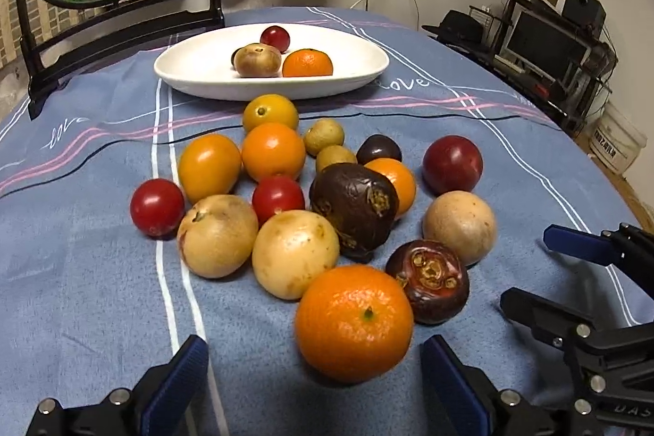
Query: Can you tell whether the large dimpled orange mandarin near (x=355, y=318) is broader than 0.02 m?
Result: yes
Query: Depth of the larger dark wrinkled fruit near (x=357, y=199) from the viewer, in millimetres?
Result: about 119 mm
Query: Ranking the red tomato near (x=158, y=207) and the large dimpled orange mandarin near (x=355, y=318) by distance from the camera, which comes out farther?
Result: the red tomato
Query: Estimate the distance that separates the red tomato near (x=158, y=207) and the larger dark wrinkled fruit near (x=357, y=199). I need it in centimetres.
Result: about 9.7 cm
